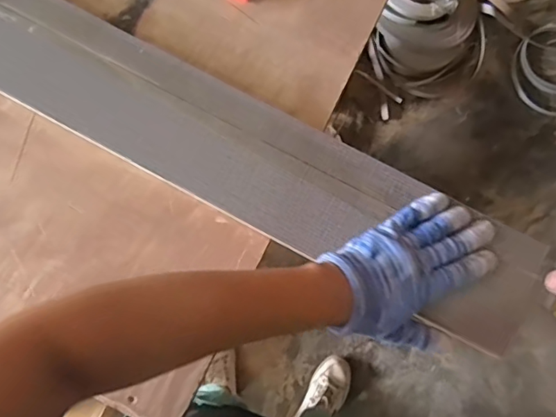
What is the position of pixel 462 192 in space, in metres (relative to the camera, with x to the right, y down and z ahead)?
(0.540, -0.049, 1.477)

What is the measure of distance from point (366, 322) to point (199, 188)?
0.205 m

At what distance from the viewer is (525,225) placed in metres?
1.422

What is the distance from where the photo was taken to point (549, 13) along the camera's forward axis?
1.570m

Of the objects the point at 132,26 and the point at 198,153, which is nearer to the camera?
the point at 198,153

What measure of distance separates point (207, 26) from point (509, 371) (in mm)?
1241

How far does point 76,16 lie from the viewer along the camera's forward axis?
540mm

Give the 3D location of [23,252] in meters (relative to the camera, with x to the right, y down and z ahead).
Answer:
(-0.245, 0.042, 0.510)

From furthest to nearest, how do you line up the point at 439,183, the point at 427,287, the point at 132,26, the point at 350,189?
the point at 439,183
the point at 132,26
the point at 350,189
the point at 427,287

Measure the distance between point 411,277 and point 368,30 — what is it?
0.902 ft

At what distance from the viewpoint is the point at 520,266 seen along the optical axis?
0.483 metres

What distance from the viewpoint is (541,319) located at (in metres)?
1.360

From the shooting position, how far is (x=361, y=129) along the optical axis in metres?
1.524

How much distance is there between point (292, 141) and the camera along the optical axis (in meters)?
0.506

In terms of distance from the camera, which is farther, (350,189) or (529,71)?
(529,71)

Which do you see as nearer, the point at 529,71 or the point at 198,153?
the point at 198,153

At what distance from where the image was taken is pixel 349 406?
1.378 metres

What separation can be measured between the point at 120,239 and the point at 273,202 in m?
0.155

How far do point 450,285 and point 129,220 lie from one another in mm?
310

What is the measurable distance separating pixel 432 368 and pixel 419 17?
100.4cm

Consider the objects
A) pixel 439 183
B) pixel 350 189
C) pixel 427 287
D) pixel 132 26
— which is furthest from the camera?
pixel 439 183

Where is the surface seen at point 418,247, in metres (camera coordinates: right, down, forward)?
(0.127, 0.034, 0.461)

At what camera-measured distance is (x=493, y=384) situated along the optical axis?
1353mm
